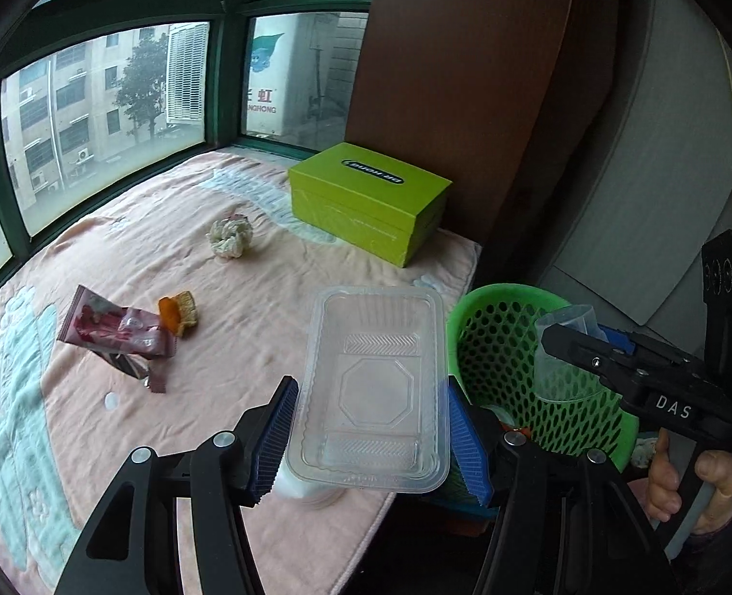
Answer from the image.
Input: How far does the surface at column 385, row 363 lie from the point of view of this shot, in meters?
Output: 0.129 m
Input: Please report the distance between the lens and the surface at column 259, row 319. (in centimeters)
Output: 30.6 cm
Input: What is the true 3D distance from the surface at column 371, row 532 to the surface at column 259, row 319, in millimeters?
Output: 235 mm
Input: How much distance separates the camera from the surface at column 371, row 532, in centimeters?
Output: 17.6 cm
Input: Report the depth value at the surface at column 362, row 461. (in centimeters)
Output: 10.9 cm
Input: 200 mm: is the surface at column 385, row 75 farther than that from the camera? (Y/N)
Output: Y
